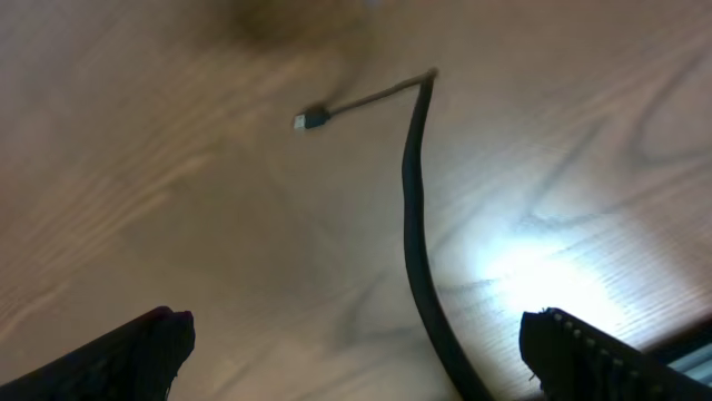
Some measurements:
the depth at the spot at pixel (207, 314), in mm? 371
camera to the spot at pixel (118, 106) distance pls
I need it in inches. 13.2
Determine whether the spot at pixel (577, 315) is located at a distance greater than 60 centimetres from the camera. no
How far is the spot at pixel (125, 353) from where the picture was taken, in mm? 69
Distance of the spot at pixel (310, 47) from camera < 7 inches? no
